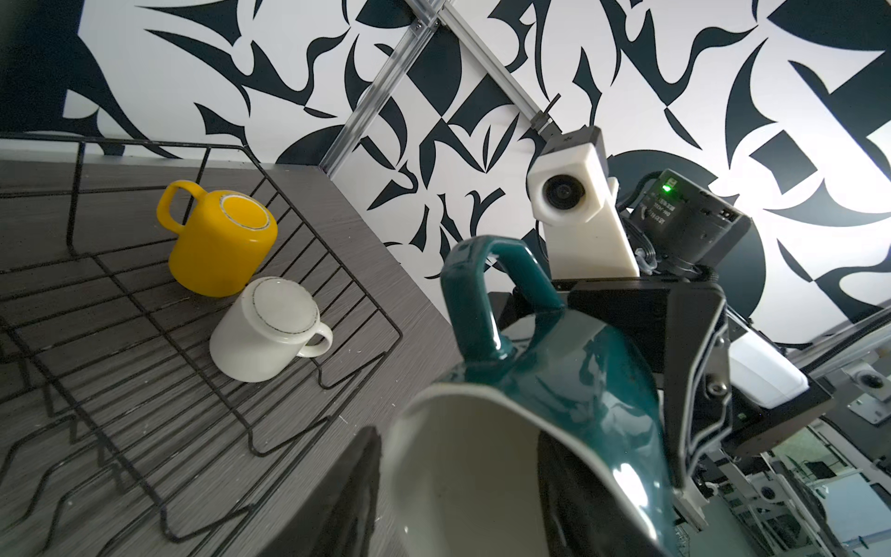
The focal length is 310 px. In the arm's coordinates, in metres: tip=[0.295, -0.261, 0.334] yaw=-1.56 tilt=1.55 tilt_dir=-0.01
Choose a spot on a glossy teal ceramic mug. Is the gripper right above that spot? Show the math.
Glossy teal ceramic mug: pixel (578, 377)
Going straight down, the gripper lands: below the picture
Offset right in the picture ≈ 0.012 m
Offset up in the picture ≈ 0.005 m
Picture right, in the arm's axes = (cos(yaw), sin(yaw)) = (cos(-1.56), sin(-1.56)) = (0.011, -1.000)
Picture up, in the arm's axes = (-sin(yaw), cos(yaw)) = (1.000, 0.011)
Move = offset right × picture right + offset up × picture up = 0.012 × (0.011, -1.000) + 0.005 × (1.000, 0.011) = (0.005, -0.012) m
Goal = tip + move = (0.295, -0.261) + (0.005, -0.012) = (0.300, -0.273) m
Length of the move = √(0.005² + (-0.012)²) = 0.013 m
Lined up (within 0.02 m)? 0.013 < 0.02, so yes
